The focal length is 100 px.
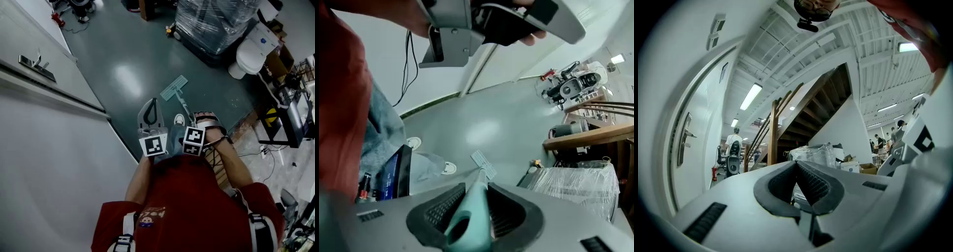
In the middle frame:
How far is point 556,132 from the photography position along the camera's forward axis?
1.824 m

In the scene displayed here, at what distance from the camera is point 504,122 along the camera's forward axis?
1.487 m

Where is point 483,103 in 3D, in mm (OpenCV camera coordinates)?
(100, -339, 1427)

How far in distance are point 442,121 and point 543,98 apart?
2632mm

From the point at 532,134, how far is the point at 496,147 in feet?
2.887

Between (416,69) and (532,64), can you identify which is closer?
(416,69)

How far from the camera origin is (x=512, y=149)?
140.8 centimetres

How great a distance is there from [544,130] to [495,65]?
5.800ft

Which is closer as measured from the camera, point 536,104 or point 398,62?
point 398,62

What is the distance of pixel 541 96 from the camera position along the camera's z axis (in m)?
2.290

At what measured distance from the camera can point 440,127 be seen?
1091 millimetres

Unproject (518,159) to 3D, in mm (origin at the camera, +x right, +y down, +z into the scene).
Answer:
(650, 510, 1401)

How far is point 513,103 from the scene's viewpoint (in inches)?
67.37

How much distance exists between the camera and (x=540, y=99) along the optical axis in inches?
87.20

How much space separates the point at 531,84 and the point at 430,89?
2.434 meters

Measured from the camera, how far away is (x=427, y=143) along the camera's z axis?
0.984 meters

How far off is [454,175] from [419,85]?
96.2 centimetres

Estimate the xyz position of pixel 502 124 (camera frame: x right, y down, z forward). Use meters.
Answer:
(0.385, -0.017, 1.450)

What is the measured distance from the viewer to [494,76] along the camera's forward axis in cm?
126.1

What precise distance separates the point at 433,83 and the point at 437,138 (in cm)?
57.0

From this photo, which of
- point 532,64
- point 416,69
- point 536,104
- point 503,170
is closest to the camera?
point 416,69

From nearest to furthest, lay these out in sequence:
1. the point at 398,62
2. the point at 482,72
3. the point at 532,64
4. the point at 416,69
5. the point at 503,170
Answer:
1. the point at 398,62
2. the point at 416,69
3. the point at 482,72
4. the point at 503,170
5. the point at 532,64
